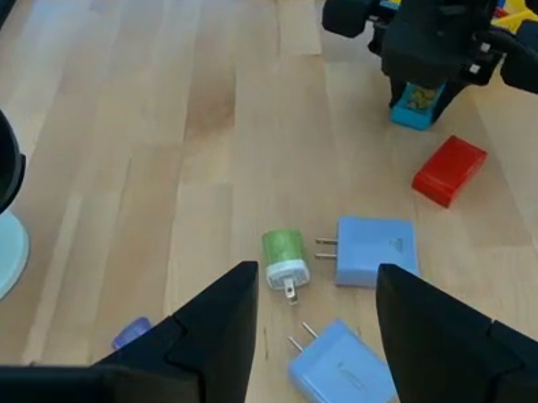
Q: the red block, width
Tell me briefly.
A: 34mm
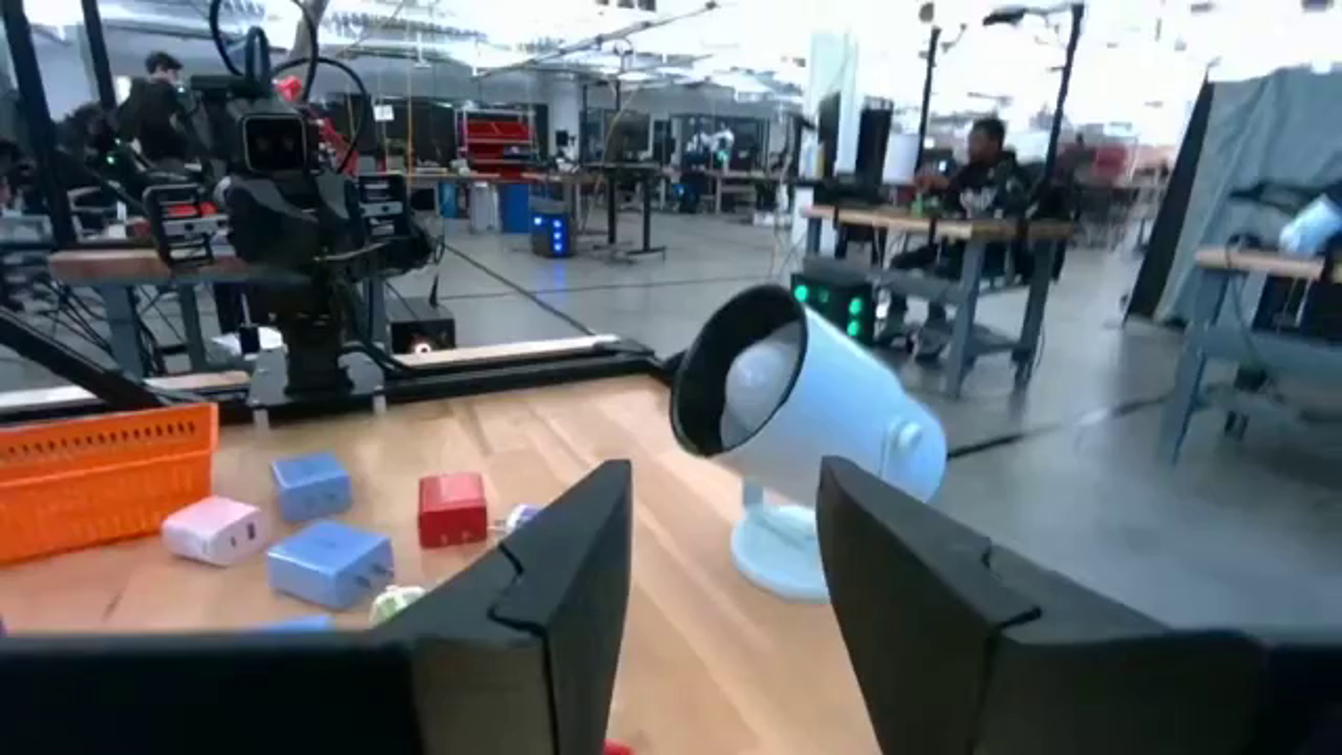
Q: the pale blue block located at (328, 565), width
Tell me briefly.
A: 50mm
